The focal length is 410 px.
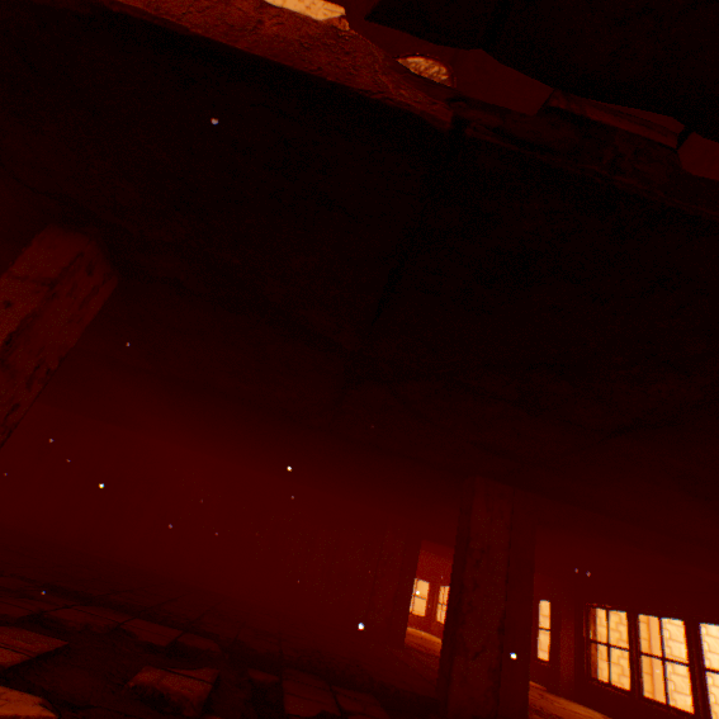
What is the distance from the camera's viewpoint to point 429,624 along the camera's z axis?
59.7 feet

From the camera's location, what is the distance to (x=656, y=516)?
5413 mm

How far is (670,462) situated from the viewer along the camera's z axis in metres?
3.97

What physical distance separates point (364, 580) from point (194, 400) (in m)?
6.11

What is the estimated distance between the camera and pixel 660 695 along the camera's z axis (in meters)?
36.7

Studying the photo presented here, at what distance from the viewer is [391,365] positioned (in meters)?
3.79

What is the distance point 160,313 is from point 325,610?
25.9 ft

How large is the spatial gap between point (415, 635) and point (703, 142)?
1470 centimetres

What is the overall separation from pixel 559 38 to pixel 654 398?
2737 millimetres

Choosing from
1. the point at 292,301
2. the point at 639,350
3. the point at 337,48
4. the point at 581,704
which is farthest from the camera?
the point at 581,704

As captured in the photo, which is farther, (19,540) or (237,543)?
(237,543)

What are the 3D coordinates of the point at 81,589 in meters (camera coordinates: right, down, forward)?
(-3.26, 2.69, 4.77)

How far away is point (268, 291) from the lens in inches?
120

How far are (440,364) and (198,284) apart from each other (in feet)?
7.19

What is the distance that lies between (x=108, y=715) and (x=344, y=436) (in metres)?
3.96

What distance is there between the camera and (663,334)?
84.5 inches

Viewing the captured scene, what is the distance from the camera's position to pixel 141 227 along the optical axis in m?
2.62

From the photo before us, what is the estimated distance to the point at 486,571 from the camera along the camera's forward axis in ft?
17.4

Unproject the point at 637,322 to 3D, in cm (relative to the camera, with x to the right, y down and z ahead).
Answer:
(144, -19, 212)

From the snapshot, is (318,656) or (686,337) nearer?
(686,337)

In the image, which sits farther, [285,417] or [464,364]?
[285,417]

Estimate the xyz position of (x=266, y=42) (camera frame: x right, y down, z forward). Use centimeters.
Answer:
(-32, -111, 140)

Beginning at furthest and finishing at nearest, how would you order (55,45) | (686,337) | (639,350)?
(639,350), (686,337), (55,45)
